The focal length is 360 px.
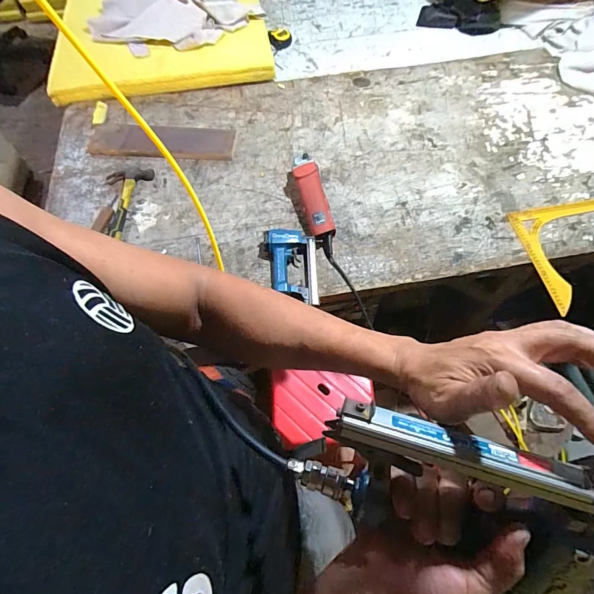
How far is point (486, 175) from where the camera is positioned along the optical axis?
1.006 metres

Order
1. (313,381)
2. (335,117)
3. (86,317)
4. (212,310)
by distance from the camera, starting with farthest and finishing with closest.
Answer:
(335,117)
(313,381)
(212,310)
(86,317)

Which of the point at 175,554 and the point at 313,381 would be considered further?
the point at 313,381

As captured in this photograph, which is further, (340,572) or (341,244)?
(341,244)

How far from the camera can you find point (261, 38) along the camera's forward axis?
1.281 metres

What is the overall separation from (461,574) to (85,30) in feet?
5.818

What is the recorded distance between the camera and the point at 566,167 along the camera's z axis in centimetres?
100.8

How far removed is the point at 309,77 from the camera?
1.245 meters

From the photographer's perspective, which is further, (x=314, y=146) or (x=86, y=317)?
(x=314, y=146)

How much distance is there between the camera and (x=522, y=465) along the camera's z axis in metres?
0.244

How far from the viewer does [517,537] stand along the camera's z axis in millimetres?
247

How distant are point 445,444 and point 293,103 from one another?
119.0cm

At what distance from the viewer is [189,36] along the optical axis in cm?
120.8

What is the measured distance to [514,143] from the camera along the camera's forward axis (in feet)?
3.502

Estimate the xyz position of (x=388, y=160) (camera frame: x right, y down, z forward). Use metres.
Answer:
(0.262, -0.393, 1.045)

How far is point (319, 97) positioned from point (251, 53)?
0.959 feet

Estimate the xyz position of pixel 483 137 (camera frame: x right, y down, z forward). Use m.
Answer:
(0.556, -0.476, 1.083)

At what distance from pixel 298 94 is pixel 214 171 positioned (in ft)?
1.389

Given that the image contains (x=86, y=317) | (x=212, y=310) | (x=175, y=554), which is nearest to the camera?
(x=175, y=554)

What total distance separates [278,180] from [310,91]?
411 millimetres

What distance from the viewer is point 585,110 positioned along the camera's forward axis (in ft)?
3.643

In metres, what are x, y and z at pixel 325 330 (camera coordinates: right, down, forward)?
(0.029, 0.034, 0.364)

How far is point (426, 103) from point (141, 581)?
1315mm
